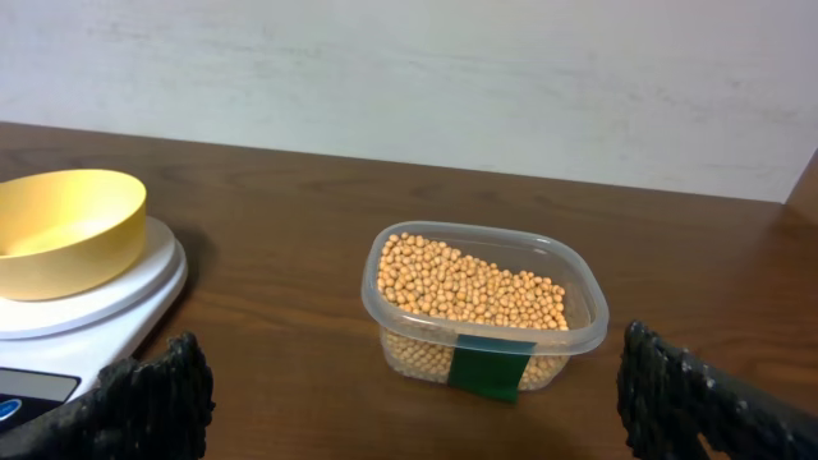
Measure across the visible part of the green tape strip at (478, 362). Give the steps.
Physical size: about 4.4 cm
Edges: (454, 357), (521, 372)
Apparent size = sqrt((521 - 454)^2 + (372 - 357)^2) = 69 px
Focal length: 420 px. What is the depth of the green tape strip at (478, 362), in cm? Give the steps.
Distance from the camera = focal length * physical size / apparent size = 420 * 4.4 / 69 = 26.8 cm
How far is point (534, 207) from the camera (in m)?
0.529
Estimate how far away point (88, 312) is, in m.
0.272
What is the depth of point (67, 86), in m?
0.574
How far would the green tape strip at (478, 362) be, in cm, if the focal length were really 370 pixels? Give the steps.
Distance from the camera = focal length * physical size / apparent size = 370 * 4.4 / 69 = 23.6 cm
